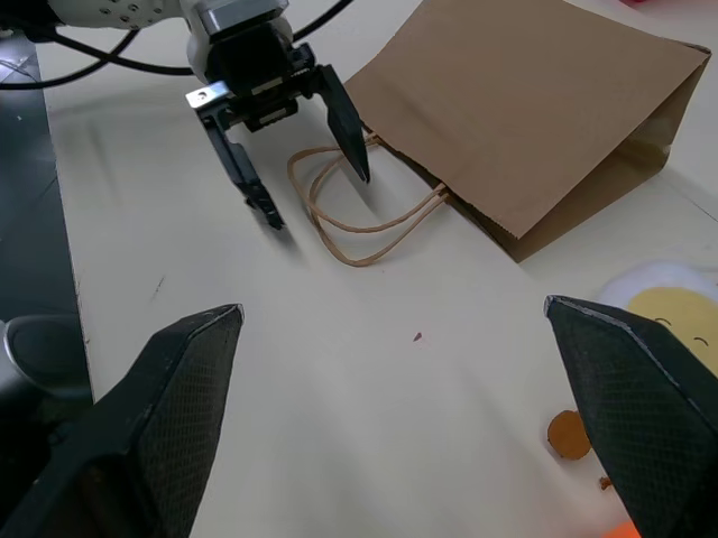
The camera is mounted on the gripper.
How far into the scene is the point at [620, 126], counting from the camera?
From the viewpoint of this photo, the point at [620, 126] is 24 centimeters away.
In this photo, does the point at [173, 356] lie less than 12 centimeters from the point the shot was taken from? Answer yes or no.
Yes
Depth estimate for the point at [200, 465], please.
In this image, the depth of the point at [200, 465] is roughly 8 centimeters.
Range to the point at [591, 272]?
The camera is separated from the point at [591, 272] by 25 centimeters.
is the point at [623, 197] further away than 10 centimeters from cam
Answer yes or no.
Yes
